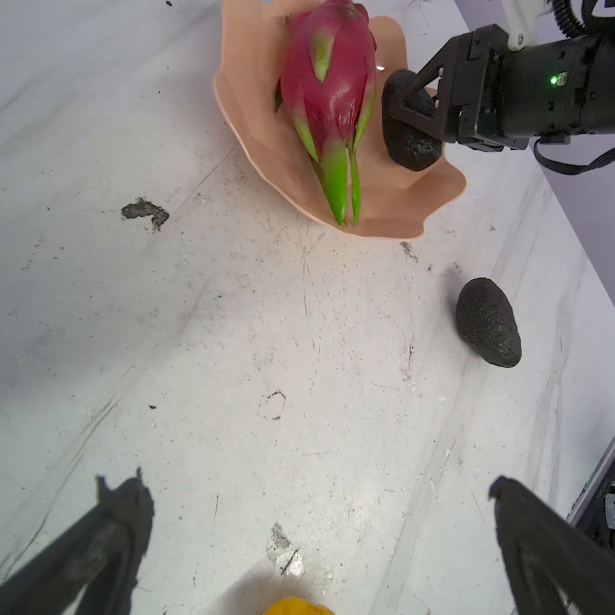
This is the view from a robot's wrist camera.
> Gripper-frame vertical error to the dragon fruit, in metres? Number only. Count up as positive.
0.105
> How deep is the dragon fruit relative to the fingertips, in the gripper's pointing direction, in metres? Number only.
0.252
